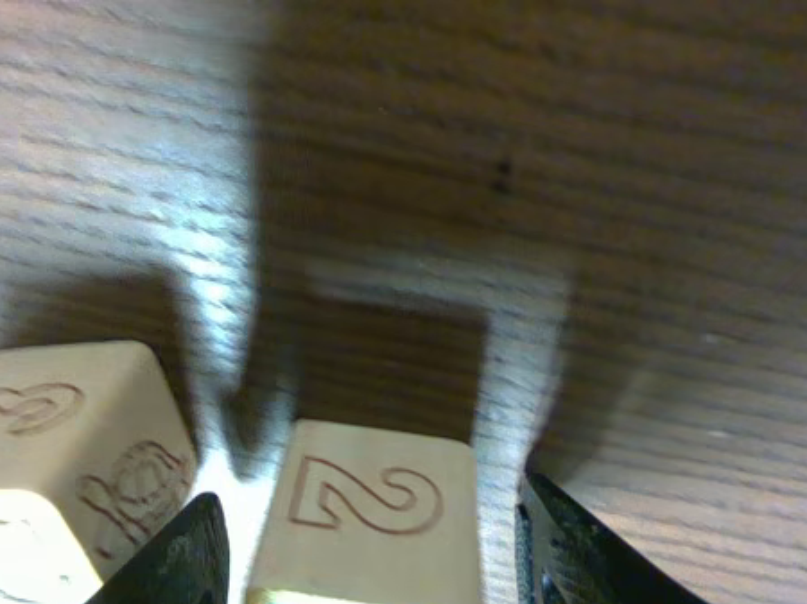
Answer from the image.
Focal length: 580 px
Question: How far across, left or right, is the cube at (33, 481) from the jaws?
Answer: 4 cm to the left

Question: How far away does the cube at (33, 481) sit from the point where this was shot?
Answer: 7 cm

